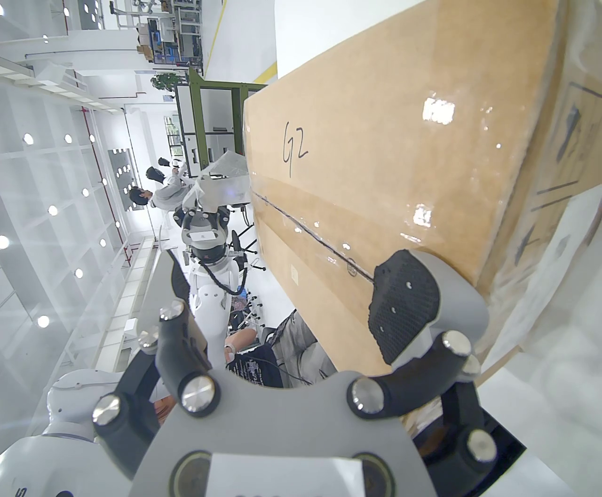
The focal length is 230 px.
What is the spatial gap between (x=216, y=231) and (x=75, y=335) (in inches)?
236.63

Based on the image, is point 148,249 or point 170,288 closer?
point 170,288

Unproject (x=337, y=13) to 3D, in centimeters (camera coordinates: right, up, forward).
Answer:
(7.4, 36.5, 33.4)

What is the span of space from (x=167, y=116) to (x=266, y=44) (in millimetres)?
4816

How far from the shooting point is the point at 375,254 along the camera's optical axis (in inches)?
5.06

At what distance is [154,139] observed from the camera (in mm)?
5638

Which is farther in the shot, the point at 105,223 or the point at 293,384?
the point at 105,223

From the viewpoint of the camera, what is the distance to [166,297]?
90mm

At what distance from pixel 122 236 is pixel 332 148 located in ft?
24.446

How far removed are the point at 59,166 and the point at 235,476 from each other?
697.1 cm

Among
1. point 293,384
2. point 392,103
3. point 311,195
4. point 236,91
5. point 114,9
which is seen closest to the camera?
point 392,103

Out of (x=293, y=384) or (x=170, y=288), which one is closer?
(x=170, y=288)

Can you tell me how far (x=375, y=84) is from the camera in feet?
0.333

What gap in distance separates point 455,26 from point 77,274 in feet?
21.617

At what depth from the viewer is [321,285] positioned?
0.204 metres

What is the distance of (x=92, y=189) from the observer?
549.0 centimetres

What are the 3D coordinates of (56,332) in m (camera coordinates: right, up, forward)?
(-4.397, -1.712, 3.871)

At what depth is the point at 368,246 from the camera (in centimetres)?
13.2

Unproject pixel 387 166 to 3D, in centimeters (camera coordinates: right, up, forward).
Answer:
(4.6, 3.6, 10.8)

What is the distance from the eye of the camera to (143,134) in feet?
18.307

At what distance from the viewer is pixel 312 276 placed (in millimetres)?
217

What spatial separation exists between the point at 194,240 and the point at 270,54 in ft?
7.591

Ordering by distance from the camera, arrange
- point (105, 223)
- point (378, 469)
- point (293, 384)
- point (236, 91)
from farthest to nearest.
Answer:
point (105, 223), point (236, 91), point (293, 384), point (378, 469)
